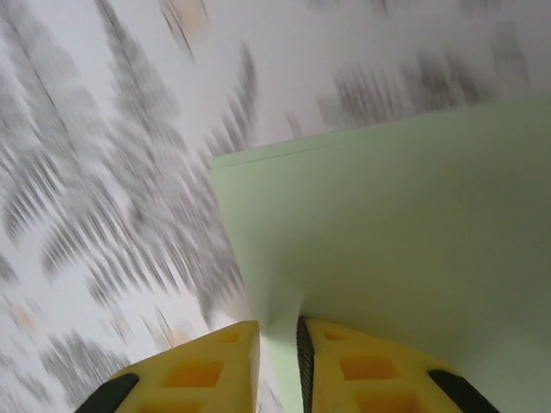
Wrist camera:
Please estimate how far the point at [466, 349] lies from the point at [71, 375]. (in centimetres) Roughly is fine. Answer: 16 cm
Farther one, the point at [431, 366] or the point at [51, 165]? Answer: The point at [51, 165]
Depth of the point at [71, 375] from the viewer (centimetres)? Roughly is fine. Answer: 15 cm
Distance between the point at [445, 130] and the point at [150, 61] please
(in centimetres) Roughly is fine. Answer: 7 cm
How far is the point at [445, 130] from where the picture was taken (centimetres)? Roughly is fine. Answer: 6 cm
